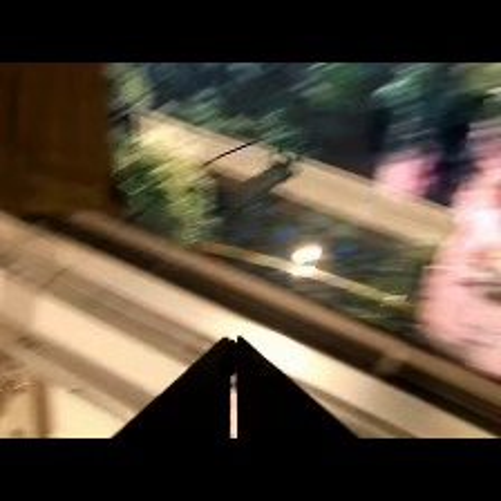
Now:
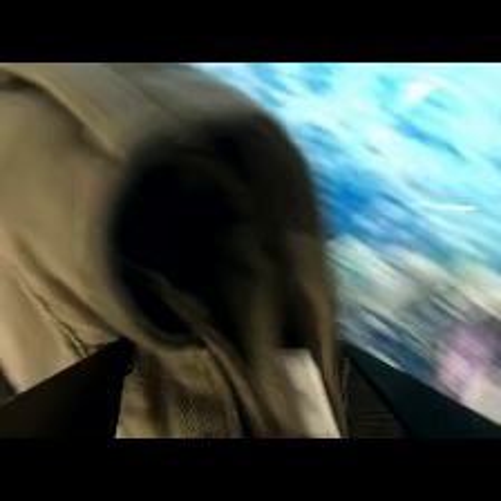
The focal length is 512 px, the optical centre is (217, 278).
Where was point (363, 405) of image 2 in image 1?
on the gripper
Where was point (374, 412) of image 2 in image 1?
on the gripper
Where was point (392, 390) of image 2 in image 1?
on the gripper
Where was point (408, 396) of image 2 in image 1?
on the gripper
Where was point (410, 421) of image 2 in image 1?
on the gripper
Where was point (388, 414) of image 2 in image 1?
on the gripper
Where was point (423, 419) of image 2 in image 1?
on the gripper
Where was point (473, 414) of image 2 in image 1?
on the gripper
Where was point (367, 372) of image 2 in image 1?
on the gripper
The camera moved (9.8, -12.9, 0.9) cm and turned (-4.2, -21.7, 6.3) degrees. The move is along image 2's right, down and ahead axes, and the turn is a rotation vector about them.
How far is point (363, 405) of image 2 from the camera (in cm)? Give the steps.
Same point in image 1: it moves with the camera, so can't triangulate
Depth ≈ 14.3 cm
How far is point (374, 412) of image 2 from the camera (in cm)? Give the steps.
Same point in image 1: it moves with the camera, so can't triangulate
Depth ≈ 13.4 cm
